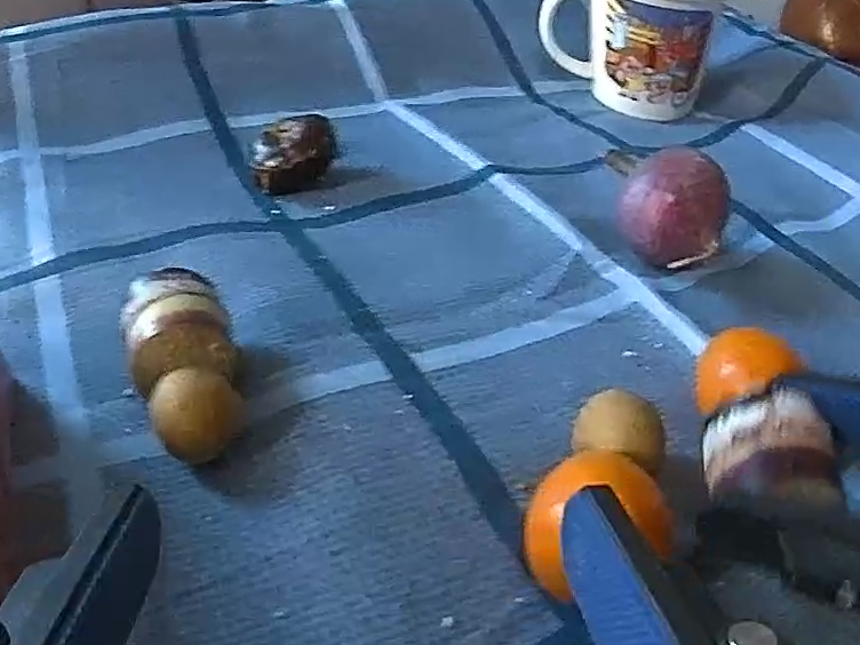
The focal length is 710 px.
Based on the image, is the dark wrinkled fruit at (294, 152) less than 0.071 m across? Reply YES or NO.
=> YES.
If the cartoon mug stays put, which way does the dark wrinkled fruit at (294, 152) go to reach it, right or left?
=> right
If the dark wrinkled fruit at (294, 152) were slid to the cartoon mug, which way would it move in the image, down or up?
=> up
